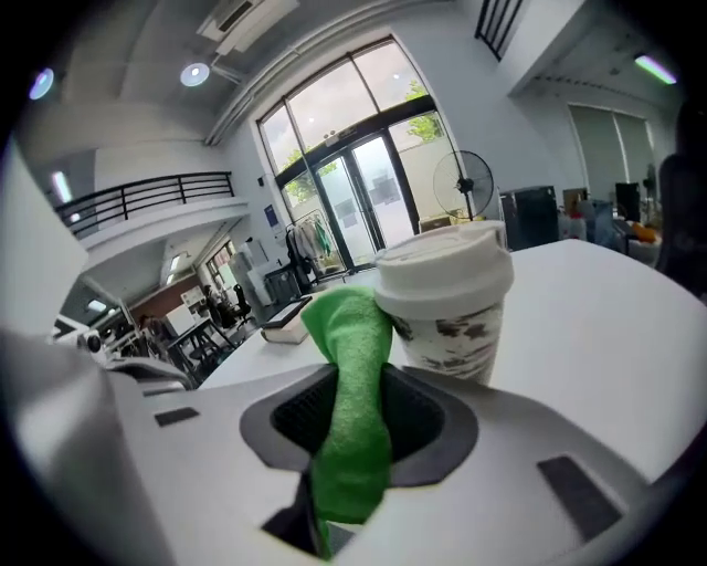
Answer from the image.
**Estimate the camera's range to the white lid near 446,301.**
about 0.07 m

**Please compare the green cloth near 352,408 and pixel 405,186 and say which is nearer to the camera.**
the green cloth near 352,408

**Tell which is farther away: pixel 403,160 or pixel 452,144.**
pixel 403,160

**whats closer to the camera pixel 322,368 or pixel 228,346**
pixel 322,368

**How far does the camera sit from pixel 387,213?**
about 3.01 m

